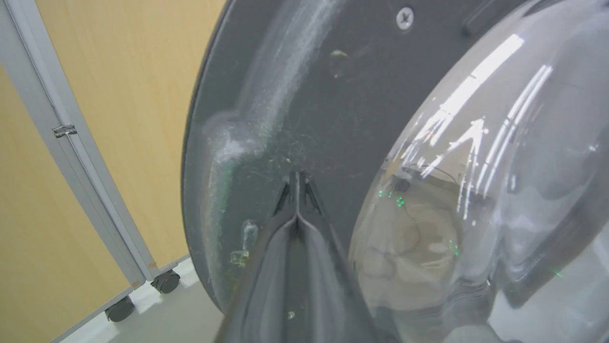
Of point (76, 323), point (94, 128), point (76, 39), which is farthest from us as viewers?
point (76, 323)

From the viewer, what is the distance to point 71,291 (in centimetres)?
56.0

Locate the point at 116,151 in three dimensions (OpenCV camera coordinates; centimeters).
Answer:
(-43.9, -3.4, 54.0)

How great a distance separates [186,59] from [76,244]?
1.718 ft

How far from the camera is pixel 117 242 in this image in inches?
23.74

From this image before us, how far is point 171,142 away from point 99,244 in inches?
12.48

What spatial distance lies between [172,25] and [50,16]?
0.217 metres

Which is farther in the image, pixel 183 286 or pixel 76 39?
pixel 183 286

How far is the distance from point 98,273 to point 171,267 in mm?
189

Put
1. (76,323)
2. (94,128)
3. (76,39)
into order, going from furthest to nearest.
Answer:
1. (76,323)
2. (94,128)
3. (76,39)

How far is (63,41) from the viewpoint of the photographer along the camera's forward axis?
1.371 ft

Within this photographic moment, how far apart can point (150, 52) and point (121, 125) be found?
0.182 meters

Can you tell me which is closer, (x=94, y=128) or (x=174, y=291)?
(x=94, y=128)

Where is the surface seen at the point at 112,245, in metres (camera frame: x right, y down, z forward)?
(-0.499, 0.208, 0.595)

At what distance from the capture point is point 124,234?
0.609 metres

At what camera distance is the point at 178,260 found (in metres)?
0.731

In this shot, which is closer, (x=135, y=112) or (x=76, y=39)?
(x=76, y=39)

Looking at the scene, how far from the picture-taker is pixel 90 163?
51.2cm

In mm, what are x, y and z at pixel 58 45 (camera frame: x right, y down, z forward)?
(-466, -233, 416)

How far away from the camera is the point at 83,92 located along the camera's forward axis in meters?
0.466

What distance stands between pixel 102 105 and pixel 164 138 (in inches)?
5.72

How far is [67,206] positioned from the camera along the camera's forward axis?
50.5cm

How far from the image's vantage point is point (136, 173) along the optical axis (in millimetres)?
581
